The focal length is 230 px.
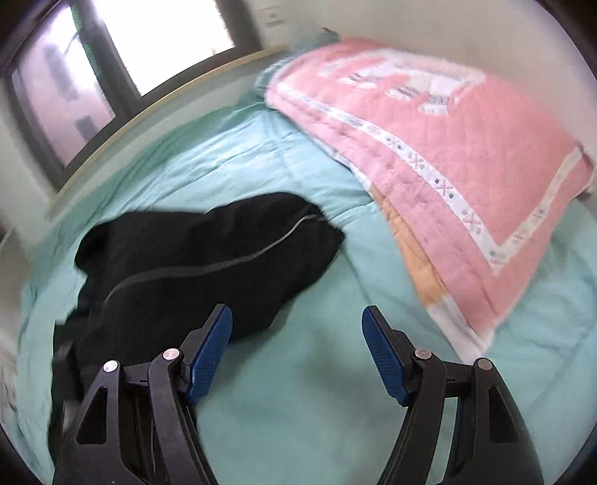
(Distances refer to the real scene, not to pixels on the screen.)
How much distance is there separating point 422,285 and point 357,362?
82 mm

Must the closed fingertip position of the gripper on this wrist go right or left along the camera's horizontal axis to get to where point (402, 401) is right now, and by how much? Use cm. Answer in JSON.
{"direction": "right", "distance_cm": 3.8}

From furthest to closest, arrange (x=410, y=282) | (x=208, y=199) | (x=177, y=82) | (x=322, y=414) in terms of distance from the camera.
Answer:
(x=177, y=82) > (x=208, y=199) > (x=410, y=282) > (x=322, y=414)

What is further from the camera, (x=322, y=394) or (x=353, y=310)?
(x=353, y=310)

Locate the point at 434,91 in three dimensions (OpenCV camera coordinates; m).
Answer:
(0.156, -0.178, 0.181)

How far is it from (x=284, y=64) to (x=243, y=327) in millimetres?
568

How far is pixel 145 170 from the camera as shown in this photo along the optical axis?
1.897 feet

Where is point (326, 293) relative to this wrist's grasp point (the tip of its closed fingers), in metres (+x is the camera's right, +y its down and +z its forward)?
(0.024, 0.003, 0.069)

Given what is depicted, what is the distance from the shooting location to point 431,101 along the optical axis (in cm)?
18.3

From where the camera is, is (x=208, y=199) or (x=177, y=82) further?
(x=177, y=82)

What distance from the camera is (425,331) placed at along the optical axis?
0.490ft

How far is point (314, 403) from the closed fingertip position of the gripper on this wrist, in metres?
0.081

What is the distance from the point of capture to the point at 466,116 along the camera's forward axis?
154 mm

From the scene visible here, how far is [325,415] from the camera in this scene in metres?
0.135

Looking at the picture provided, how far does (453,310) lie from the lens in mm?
147

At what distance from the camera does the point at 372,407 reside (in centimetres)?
13.0

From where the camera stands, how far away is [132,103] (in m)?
0.567

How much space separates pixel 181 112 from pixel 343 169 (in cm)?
64.6

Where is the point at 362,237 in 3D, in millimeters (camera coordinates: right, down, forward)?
(63, -10, 221)

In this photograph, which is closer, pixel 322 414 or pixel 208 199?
pixel 322 414

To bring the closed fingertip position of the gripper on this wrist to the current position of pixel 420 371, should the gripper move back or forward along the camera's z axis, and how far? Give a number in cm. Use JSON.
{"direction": "back", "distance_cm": 6.2}

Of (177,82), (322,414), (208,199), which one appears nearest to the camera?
(322,414)

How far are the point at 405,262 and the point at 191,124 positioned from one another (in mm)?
720

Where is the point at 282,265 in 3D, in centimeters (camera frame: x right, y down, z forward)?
(-1.5, 1.6, 21.2)

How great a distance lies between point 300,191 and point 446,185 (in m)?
0.182

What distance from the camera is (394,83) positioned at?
0.224 meters

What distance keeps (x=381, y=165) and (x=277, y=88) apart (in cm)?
37.8
